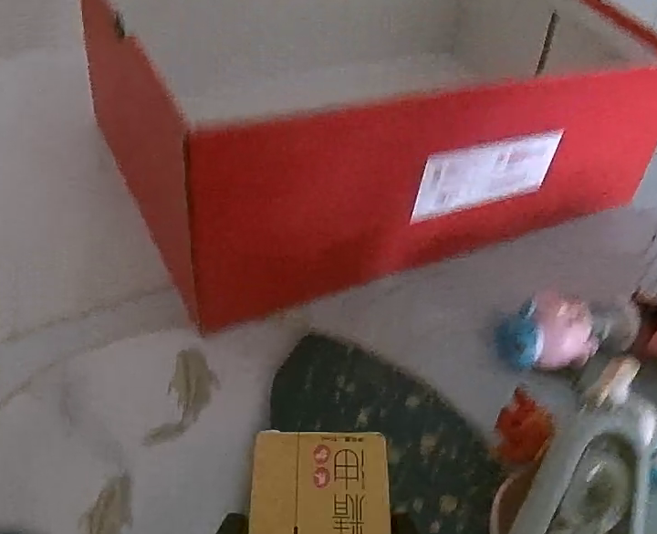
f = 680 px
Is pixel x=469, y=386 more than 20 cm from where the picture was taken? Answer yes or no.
yes
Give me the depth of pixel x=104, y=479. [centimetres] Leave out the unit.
24.9
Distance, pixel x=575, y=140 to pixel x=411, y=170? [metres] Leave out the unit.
0.100
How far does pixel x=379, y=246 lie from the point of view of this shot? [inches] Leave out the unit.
12.3
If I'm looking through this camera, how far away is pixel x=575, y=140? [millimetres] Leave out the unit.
323
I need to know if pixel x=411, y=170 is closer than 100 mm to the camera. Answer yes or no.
no
